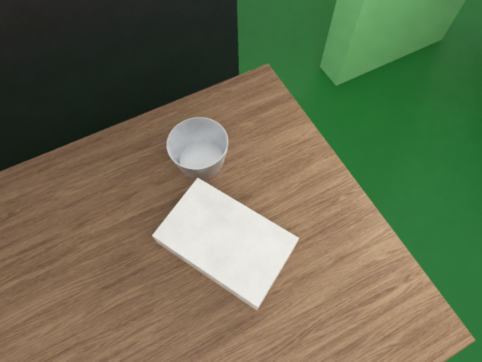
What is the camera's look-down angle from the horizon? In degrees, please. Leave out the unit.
63

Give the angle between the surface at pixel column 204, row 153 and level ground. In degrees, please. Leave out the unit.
0

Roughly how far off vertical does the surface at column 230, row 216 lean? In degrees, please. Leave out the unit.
90

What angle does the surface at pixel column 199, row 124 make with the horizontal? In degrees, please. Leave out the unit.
80

